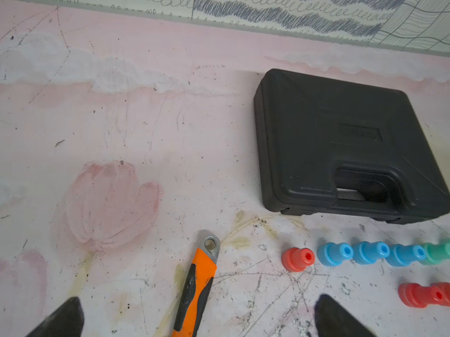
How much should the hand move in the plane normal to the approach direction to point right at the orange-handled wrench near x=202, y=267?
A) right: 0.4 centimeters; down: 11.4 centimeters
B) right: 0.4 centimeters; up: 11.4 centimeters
A
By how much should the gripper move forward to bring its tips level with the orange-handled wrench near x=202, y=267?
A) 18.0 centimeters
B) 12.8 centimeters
B
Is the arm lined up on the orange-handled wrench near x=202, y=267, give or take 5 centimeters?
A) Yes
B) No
B
